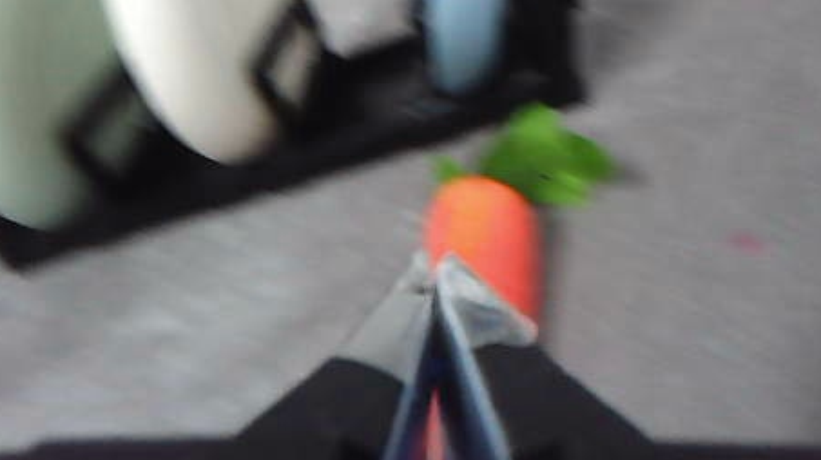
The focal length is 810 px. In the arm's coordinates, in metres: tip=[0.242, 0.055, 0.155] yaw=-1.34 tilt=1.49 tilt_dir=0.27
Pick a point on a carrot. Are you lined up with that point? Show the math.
Carrot: at (488, 234)
Going straight down, the gripper lands: below the picture
Gap right in the picture ≈ -0.019 m
Gap up in the picture ≈ 0.155 m
Picture right, in the arm's axes = (cos(yaw), sin(yaw)) = (cos(-1.34), sin(-1.34)) = (0.229, -0.973)
Picture up, in the arm's axes = (-sin(yaw), cos(yaw)) = (0.973, 0.229)
Move = gap right × picture right + gap up × picture up = -0.019 × (0.229, -0.973) + 0.155 × (0.973, 0.229) = (0.146, 0.054) m
New position = tip + move = (0.242, 0.055) + (0.146, 0.054) = (0.388, 0.109) m
Distance to move = √(0.146² + 0.054²) = 0.156 m
Lined up (within 0.02 m)? 0.156 ≥ 0.02, so no
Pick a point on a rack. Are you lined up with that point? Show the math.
Rack: at (265, 160)
Going straight down, the gripper lands: below the picture
Gap right in the picture ≈ -0.146 m
Gap up in the picture ≈ 0.298 m
Picture right, in the arm's axes = (cos(yaw), sin(yaw)) = (cos(-1.34), sin(-1.34)) = (0.229, -0.973)
Picture up, in the arm's axes = (-sin(yaw), cos(yaw)) = (0.973, 0.229)
Move = gap right × picture right + gap up × picture up = -0.146 × (0.229, -0.973) + 0.298 × (0.973, 0.229) = (0.257, 0.210) m
New position = tip + move = (0.242, 0.055) + (0.257, 0.210) = (0.499, 0.265) m
Distance to move = √(0.257² + 0.210²) = 0.332 m
Lined up (within 0.02 m)? 0.332 ≥ 0.02, so no
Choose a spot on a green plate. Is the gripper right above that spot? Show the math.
Green plate: at (4, 55)
Going straight down, the gripper lands: below the picture
Gap right in the picture ≈ -0.244 m
Gap up in the picture ≈ 0.300 m
Picture right, in the arm's axes = (cos(yaw), sin(yaw)) = (cos(-1.34), sin(-1.34)) = (0.229, -0.973)
Picture up, in the arm's axes = (-sin(yaw), cos(yaw)) = (0.973, 0.229)
Move = gap right × picture right + gap up × picture up = -0.244 × (0.229, -0.973) + 0.300 × (0.973, 0.229) = (0.236, 0.306) m
New position = tip + move = (0.242, 0.055) + (0.236, 0.306) = (0.478, 0.361) m
Distance to move = √(0.236² + 0.306²) = 0.386 m
Lined up (within 0.02 m)? 0.386 ≥ 0.02, so no
